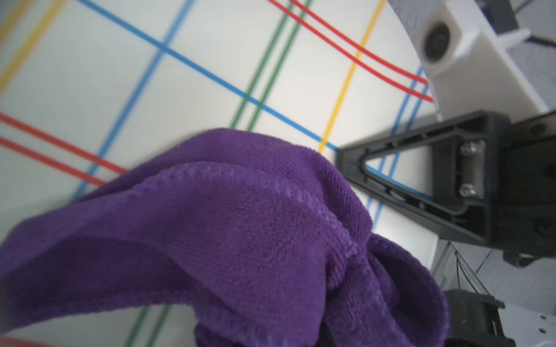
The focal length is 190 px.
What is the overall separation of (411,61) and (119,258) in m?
0.17

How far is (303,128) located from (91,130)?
9.0 cm

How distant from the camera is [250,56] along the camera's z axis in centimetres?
9.6

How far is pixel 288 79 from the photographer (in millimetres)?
101

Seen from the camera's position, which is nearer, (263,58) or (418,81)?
(263,58)

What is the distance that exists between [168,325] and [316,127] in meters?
0.11

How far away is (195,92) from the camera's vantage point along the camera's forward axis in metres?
0.09

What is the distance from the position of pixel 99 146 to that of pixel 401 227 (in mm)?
151

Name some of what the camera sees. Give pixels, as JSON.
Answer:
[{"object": "cloth", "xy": [226, 225]}]

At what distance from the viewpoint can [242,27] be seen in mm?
96

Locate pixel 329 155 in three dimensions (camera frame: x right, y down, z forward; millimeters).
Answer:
(25, -12, 104)

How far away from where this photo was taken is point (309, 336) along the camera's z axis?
0.05 m

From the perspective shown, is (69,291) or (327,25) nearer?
(69,291)

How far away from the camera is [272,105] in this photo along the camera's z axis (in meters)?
0.10

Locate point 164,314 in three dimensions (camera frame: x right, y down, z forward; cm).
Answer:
(-4.6, 4.8, 7.5)

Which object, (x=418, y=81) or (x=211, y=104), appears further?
(x=418, y=81)

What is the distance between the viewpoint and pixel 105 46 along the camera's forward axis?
8.2cm

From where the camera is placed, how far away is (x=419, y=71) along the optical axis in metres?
0.12
